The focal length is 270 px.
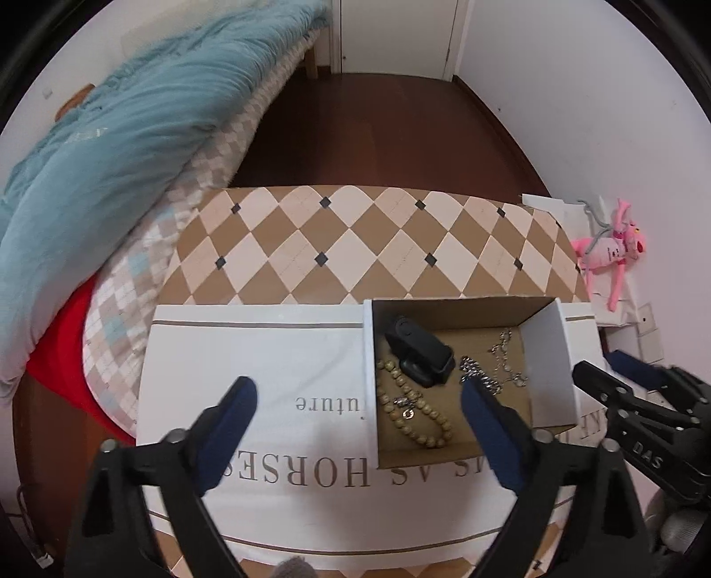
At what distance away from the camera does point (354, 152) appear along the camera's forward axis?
3.452ft

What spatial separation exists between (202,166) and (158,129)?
0.418ft

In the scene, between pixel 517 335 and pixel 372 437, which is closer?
pixel 372 437

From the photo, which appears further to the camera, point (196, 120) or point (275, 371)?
point (196, 120)

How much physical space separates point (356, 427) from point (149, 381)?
23.2cm

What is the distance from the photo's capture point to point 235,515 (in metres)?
0.181

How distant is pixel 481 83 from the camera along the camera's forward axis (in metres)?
1.200

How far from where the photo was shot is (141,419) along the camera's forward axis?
0.211 m

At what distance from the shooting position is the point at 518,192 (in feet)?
3.319

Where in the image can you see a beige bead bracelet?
(433, 442)

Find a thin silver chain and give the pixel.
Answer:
(502,351)

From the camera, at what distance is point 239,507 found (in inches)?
7.29

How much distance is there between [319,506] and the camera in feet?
0.631

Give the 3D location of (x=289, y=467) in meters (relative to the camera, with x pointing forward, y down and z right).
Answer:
(0.207, 0.148, -0.062)

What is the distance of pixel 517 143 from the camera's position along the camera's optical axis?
105.7 centimetres

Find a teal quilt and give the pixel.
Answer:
[111, 146]

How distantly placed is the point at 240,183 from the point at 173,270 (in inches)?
33.21

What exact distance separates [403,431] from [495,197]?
1083 millimetres

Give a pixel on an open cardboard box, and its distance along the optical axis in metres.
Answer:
(462, 306), 0.212 metres

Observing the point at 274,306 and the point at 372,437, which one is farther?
the point at 274,306

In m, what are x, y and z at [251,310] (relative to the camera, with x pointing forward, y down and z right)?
(0.268, 0.009, -0.110)
